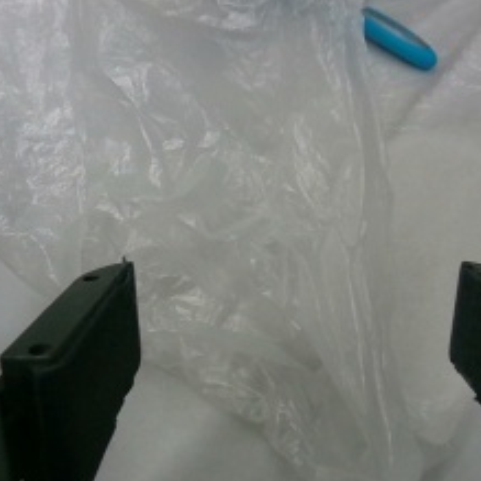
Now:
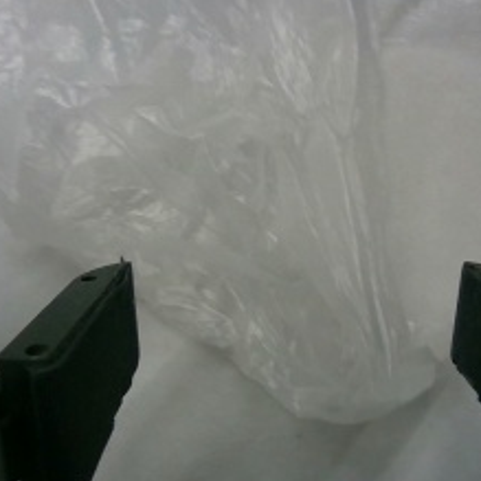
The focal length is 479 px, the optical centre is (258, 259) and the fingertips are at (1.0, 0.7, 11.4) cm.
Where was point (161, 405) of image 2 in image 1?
[200, 476]
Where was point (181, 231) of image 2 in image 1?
[217, 314]
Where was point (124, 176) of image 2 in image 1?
[167, 264]
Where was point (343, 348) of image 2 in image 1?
[362, 428]
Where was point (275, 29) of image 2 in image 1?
[297, 143]
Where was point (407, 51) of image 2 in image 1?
[420, 139]
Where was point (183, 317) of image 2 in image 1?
[221, 394]
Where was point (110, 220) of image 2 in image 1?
[156, 304]
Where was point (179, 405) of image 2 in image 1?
[216, 477]
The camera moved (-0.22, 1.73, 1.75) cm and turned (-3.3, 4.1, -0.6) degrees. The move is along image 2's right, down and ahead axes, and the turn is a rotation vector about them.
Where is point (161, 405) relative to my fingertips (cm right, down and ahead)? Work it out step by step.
Same point in image 1: (200, 476)
Lens distortion: small
Corrected for the turn = (200, 476) rotated by (3.3, -4.1, 0.6) degrees = (165, 445)
Shift in y = 445 - 405 = 40 px
Pixels from centre = 445 - 259 = 186 px
Depth = (focal length × move down - pixels from centre × move ahead) / shift = (479 × 1.73 - 186 × 1.75) / 40 = (828.67 - 325.5) / 40 = 503.17 / 40 = 12.6 cm
Right of the camera = (x - centre x) × depth / focal length = (161 - 258) × 12.6 / 479 = -2.6 cm
Down from the camera = (y - centre y) × depth / focal length = (405 - 259) × 12.6 / 479 = 3.8 cm
Offset = (right, down, depth) - fingertips = (-2.6, 3.8, 12.6) - (1.0, 0.7, 11.4) = (-3.6, 3.1, 1.2) cm
Between the fingers? no
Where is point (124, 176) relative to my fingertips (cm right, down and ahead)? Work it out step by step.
Same point in image 1: (167, 264)
Lens distortion: small
Corrected for the turn = (167, 264) rotated by (3.3, -4.1, 0.6) degrees = (131, 235)
Shift in y = 235 - 176 = 59 px
Pixels from centre = 235 - 259 = -24 px
Depth = (focal length × move down - pixels from centre × move ahead) / shift = (479 × 1.73 - (-24) × 1.75) / 59 = (828.67 - (-42)) / 59 = 870.67 / 59 = 14.8 cm
Right of the camera = (x - centre x) × depth / focal length = (124 - 258) × 14.8 / 479 = -4.1 cm
Down from the camera = (y - centre y) × depth / focal length = (176 - 259) × 14.8 / 479 = -2.6 cm
Offset = (right, down, depth) - fingertips = (-4.1, -2.6, 14.8) - (1.0, 0.7, 11.4) = (-5.1, -3.3, 3.4) cm
Between the fingers? no
